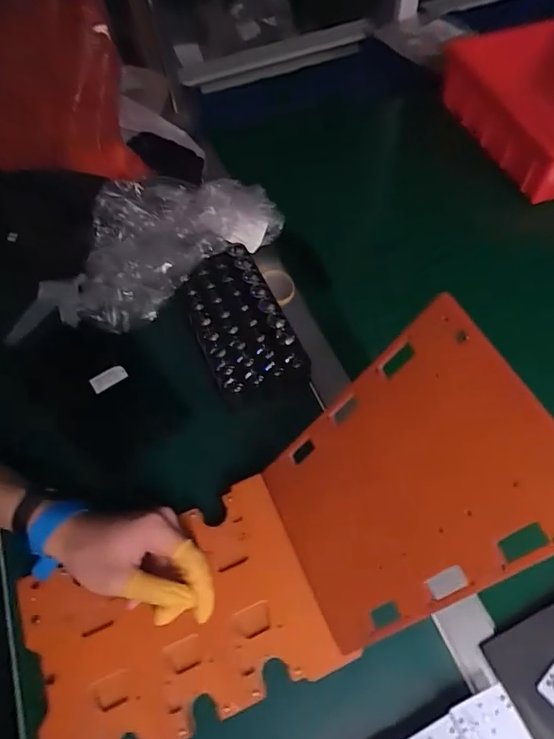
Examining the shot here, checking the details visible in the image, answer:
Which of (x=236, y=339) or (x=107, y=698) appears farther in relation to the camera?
(x=236, y=339)

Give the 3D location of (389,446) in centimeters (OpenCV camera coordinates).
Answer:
(8.3, 5.7, 35.8)

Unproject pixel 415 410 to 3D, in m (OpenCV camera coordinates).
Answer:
(0.096, 0.029, 0.340)

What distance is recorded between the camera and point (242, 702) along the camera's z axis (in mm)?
370

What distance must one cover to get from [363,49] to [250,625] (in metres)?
0.945

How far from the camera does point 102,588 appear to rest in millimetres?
368

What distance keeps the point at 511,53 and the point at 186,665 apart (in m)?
0.855

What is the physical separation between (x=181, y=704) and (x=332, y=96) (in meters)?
0.928

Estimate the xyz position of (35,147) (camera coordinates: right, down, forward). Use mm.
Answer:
(-344, -316, 693)

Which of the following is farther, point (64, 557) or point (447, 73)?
point (447, 73)

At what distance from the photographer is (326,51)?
885mm

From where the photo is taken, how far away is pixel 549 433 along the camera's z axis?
10.75 inches

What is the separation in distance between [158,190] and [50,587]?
417 millimetres

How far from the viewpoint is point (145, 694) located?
0.377m

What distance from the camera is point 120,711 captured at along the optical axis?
371mm

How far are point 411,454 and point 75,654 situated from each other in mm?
309

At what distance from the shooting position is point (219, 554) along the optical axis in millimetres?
431

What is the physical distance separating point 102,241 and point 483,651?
1.824 ft

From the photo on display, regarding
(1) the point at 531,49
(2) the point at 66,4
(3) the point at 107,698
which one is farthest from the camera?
(1) the point at 531,49

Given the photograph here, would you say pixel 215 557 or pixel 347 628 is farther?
pixel 215 557

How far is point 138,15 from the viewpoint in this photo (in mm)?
667

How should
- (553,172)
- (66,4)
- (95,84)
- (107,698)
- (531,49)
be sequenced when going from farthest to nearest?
(531,49) → (553,172) → (95,84) → (66,4) → (107,698)

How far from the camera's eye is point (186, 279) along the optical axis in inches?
22.54
